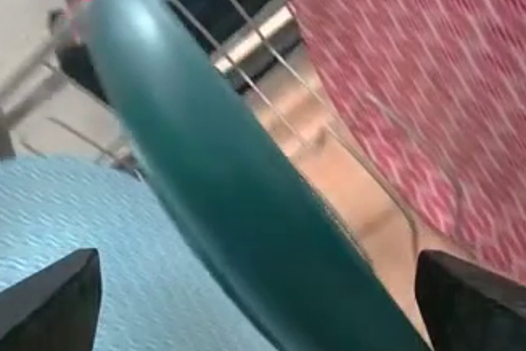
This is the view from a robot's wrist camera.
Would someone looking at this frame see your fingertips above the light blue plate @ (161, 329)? Yes.
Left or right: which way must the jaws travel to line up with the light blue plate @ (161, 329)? left
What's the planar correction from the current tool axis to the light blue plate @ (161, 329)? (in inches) The gripper should go 1.5 in to the left and 4.2 in down.
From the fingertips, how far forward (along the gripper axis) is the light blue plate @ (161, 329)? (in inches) Still 5.0 in.
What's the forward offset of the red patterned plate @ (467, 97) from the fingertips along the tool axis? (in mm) The red patterned plate @ (467, 97): 124 mm.
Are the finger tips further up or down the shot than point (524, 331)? In the shot, the finger tips appear further up.
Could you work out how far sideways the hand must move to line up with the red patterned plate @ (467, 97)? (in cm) From here, 9.8 cm to the right.
